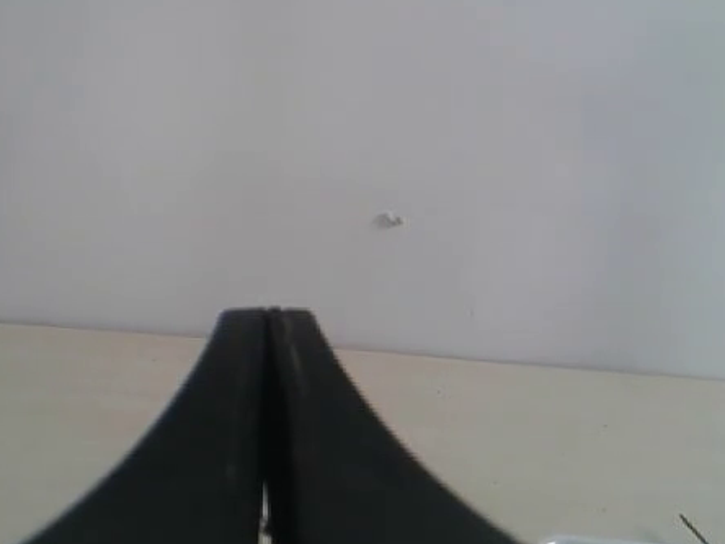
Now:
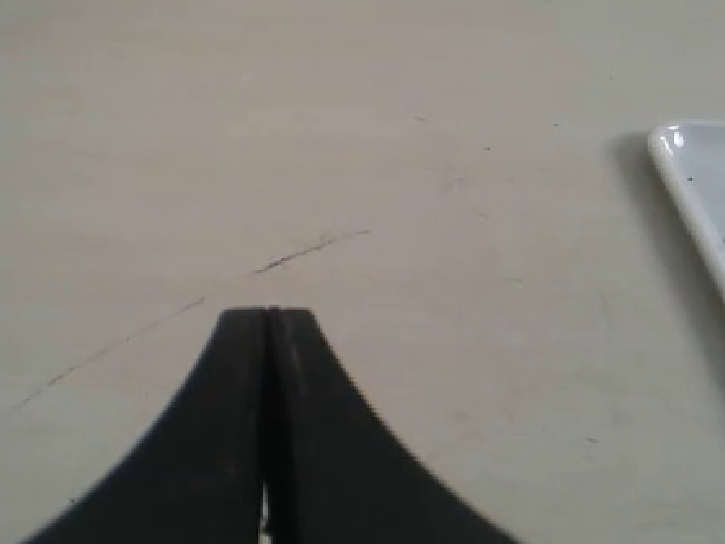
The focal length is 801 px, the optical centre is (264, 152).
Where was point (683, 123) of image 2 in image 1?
[562, 539]
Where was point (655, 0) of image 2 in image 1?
[533, 398]
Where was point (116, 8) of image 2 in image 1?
[35, 375]
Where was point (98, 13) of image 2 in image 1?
[17, 380]
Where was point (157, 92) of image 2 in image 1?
[65, 474]
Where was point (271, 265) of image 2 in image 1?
out of view
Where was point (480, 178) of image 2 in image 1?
out of view
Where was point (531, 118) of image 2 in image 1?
hidden
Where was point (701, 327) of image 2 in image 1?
out of view
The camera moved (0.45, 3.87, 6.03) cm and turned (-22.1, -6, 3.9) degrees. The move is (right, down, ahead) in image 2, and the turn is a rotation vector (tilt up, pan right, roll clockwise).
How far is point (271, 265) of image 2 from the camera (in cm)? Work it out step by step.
Same point in image 1: out of view, so can't triangulate
Depth by eye ~ 38.4 cm
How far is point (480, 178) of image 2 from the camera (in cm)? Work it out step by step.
Same point in image 1: out of view, so can't triangulate
Depth by eye ~ 43.8 cm
